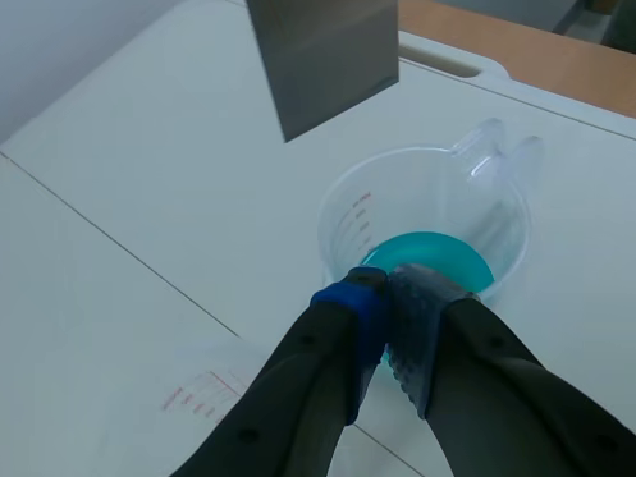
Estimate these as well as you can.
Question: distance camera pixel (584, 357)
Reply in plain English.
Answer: Pixel (584, 357) sits about 25.9 centimeters away.

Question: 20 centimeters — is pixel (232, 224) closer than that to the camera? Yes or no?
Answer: no

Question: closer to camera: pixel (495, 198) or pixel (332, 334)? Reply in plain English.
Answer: Going with pixel (332, 334).

